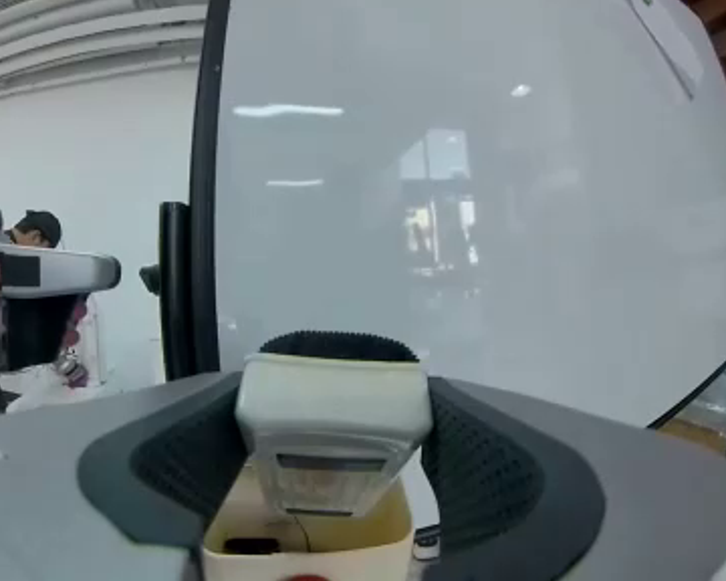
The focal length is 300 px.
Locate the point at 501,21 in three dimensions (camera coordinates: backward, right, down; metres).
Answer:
(-0.242, 0.162, -0.287)

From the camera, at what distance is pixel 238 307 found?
215mm

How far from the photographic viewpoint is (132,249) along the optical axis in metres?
1.72

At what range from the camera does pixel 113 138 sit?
1.59 meters

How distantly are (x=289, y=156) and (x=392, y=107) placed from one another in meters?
0.10

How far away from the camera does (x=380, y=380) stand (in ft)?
0.27

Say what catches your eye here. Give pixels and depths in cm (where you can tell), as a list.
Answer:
- eraser (333,430): 7.8 cm
- cream tray (295,551)

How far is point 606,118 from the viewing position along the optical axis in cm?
28.4

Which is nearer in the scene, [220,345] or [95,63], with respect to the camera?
[220,345]

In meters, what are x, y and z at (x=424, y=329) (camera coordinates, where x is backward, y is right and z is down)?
(-0.250, 0.050, 0.032)

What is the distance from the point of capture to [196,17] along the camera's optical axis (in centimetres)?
120.7

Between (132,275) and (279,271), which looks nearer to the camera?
(279,271)

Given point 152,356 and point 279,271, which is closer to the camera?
point 279,271

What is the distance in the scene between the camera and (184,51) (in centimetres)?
154.3

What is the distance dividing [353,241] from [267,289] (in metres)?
0.07

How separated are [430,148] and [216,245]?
191mm

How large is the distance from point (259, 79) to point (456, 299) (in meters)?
0.25

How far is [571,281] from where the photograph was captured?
0.28m
